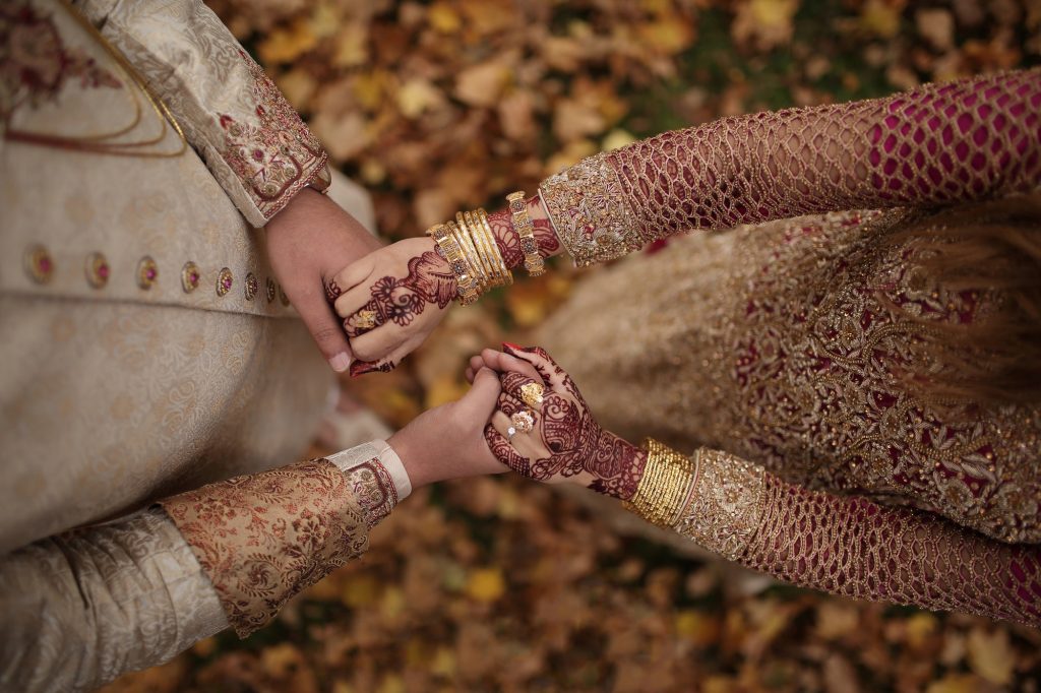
Which is further off, pixel (x=16, y=148) or the gold bracelet at (x=663, y=485)? -> The gold bracelet at (x=663, y=485) lies farther out.
How much distance separates the camera from pixel (x=211, y=48), in centimetres? -> I'd say 67.1 centimetres.
Please identify which of pixel (x=75, y=483) and pixel (x=482, y=442) is nearest the camera. -> Pixel (x=75, y=483) is closer to the camera.
Say how far pixel (x=482, y=442) is from the gold bracelet at (x=663, y=485). Answer in centimetres. -> They're about 15.8 centimetres apart.
